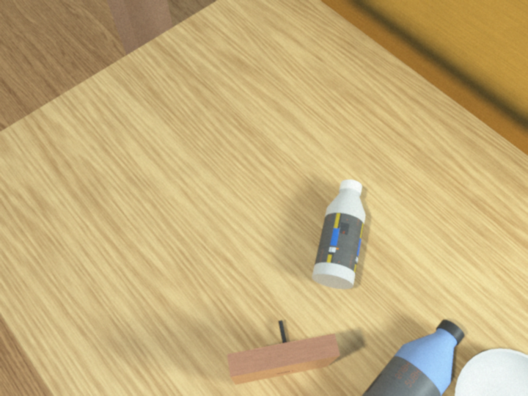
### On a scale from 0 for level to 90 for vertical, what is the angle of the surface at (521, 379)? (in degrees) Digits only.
27

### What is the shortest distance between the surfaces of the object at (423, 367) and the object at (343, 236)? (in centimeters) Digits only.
8.9

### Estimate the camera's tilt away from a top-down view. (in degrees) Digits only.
26

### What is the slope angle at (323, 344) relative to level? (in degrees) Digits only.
0

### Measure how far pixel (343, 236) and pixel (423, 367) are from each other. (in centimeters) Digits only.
17.6

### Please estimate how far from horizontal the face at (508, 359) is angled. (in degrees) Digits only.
49

